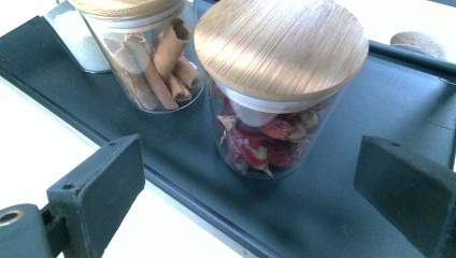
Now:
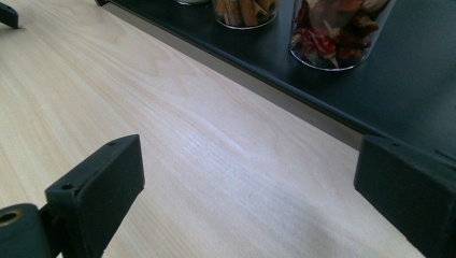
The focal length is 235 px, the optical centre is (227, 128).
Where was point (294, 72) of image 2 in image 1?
[222, 181]
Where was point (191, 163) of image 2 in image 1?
out of view
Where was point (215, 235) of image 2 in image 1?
out of view
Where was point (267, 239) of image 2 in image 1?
out of view
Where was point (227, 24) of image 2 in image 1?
[141, 108]
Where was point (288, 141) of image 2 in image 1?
out of view
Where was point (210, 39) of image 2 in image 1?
[120, 129]
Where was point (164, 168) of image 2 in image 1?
out of view
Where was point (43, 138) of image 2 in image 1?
out of view
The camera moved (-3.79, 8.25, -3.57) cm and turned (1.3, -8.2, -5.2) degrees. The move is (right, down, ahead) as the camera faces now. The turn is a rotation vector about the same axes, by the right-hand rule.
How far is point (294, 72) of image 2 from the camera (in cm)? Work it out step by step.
In image 1: (222, 181)
Lens distortion: small
Corrected for the turn = (222, 181) rotated by (-1.3, 8.2, 5.2) degrees = (251, 188)
Shift in y = 188 - 72 = 116 px
Pixels from centre = 188 - 128 = 60 px
Depth = (focal length * move down - pixels from centre * move ahead) / shift = (235 * 8.25 - 60 * (-3.57)) / 116 = (1938.75 - (-214.2)) / 116 = 2152.95 / 116 = 18.6 cm
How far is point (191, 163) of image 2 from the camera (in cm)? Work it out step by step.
In image 1: out of view, so can't triangulate
Depth by eye: about 16.0 cm
